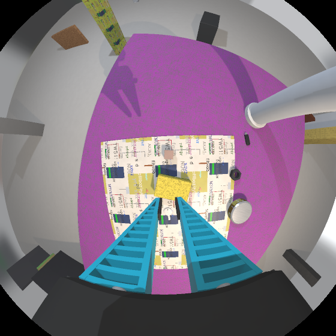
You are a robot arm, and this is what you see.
What is the depth value of the key located at (168, 212) in mm? Return JSON.
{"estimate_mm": 384}

Distance from camera to the plug located at (247, 139): does it exceed 100 millimeters? Return JSON.
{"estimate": true}

Depth reading at the cube located at (168, 154) in mm? Return JSON.
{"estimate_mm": 342}

How far away from the viewer does the surface at (73, 196) sit in mm? Return JSON.
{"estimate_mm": 1179}

